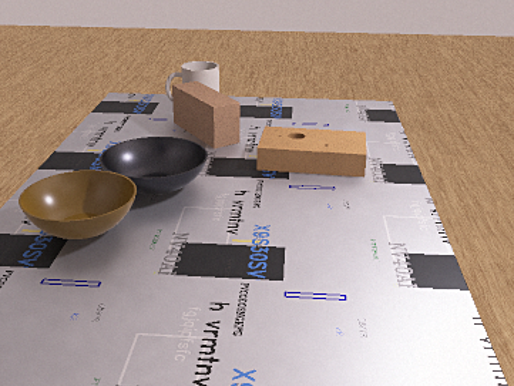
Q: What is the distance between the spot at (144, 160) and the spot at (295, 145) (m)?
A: 0.266 m
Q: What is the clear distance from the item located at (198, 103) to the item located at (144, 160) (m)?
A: 0.094 m
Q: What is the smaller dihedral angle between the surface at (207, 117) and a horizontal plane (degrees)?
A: 90°
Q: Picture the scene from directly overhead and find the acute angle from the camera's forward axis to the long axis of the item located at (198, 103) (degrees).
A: 34°
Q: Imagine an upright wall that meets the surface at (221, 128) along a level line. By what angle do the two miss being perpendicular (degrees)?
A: 90°
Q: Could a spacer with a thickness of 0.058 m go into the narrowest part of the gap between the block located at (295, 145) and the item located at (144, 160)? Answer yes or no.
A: yes
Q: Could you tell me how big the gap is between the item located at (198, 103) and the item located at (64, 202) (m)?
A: 0.270 m
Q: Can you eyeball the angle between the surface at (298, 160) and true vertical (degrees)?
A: 0°
